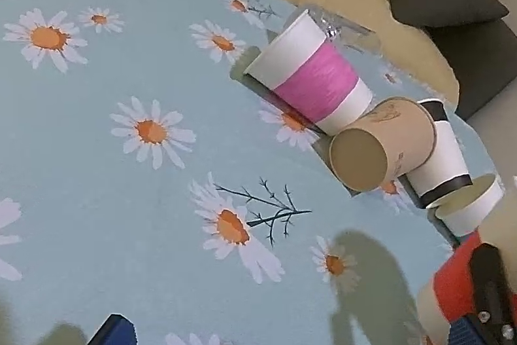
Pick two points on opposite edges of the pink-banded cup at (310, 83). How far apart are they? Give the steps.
Real size ≈ 6.0 cm
Edge pixels: (288, 105), (341, 54)
Size in pixels = sqrt((341 - 288)^2 + (105 - 54)^2) = 74 px
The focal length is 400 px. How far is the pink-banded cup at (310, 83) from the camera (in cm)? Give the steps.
Depth = focal length * real size / size in pixels = 400 * 6.0 / 74 = 32.4 cm
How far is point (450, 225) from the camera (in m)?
0.370
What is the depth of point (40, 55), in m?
0.203
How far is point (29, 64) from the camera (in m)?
0.195
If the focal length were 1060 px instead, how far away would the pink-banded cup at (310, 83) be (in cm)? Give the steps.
Depth = focal length * real size / size in pixels = 1060 * 6.0 / 74 = 85.9 cm
